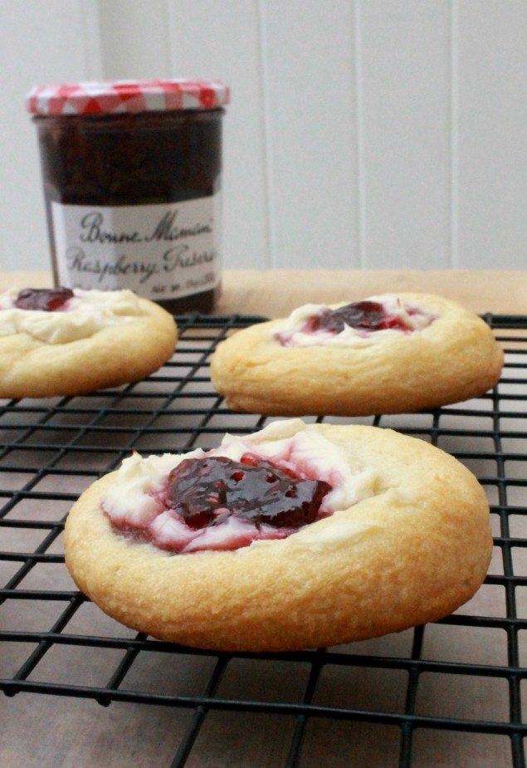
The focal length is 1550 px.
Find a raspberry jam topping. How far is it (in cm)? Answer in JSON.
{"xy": [241, 492], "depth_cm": 39.1}
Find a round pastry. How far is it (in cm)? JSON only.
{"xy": [284, 539], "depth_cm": 38.0}
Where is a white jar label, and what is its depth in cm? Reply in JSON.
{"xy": [139, 247], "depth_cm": 61.8}
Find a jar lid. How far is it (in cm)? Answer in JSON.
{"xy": [127, 96], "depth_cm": 59.1}
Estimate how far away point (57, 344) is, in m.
0.534
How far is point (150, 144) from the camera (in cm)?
60.1
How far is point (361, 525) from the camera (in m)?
0.378
